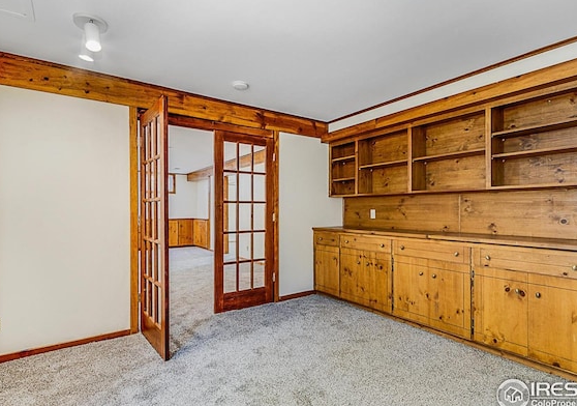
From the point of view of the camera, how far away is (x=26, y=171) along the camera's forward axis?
274 centimetres

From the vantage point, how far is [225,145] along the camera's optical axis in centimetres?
395

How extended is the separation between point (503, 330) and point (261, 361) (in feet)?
6.19

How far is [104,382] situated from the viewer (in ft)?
7.43

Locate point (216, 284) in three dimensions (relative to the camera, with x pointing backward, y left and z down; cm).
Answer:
(-382, 81, 92)

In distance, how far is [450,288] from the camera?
2.94 m

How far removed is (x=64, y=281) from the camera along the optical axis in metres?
2.87

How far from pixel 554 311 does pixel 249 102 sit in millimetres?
3344

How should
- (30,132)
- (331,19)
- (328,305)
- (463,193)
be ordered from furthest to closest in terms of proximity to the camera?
(328,305), (463,193), (30,132), (331,19)

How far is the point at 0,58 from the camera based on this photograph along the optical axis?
2.66m

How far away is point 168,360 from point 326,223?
271cm

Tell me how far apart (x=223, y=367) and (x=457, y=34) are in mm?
2892

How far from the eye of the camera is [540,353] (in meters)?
2.36

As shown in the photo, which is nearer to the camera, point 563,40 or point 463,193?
point 563,40

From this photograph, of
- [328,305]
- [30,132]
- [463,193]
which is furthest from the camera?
[328,305]

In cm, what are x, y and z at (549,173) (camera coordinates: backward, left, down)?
(-279, -218, -24)

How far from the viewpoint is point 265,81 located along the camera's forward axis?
3230 mm

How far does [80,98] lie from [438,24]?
9.56ft

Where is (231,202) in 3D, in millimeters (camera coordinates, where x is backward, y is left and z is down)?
(-3989, 675, -4)

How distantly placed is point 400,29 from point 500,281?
6.61 ft

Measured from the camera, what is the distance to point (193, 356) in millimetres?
2659

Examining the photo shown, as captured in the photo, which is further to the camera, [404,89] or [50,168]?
[404,89]

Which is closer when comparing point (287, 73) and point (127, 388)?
point (127, 388)
